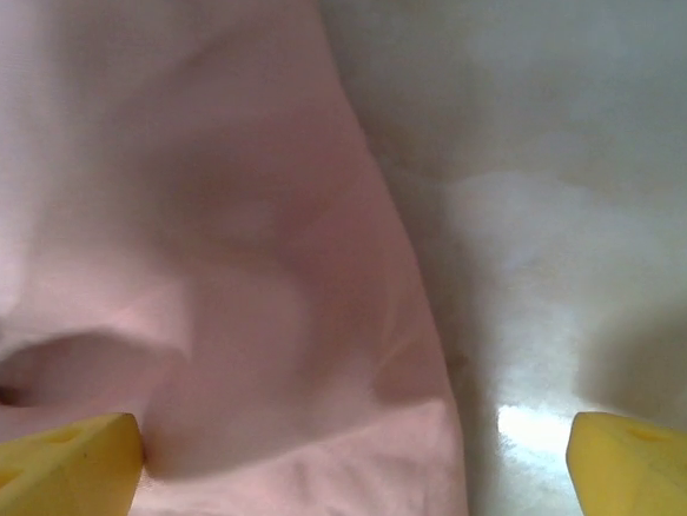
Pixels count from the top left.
Between the table at 528,428 and the surface at 576,101, the one that lies farther from the camera is the table at 528,428.
From the viewpoint of this photo, the surface at 594,243 is 0.09 m away.
A straight line from the surface at 576,101 to the table at 528,428 would be 0.07 m long.
The distance from the camera to the surface at 474,415 is 0.11 m.
Along the camera's viewing axis, the surface at 390,174 is 0.11 m out.
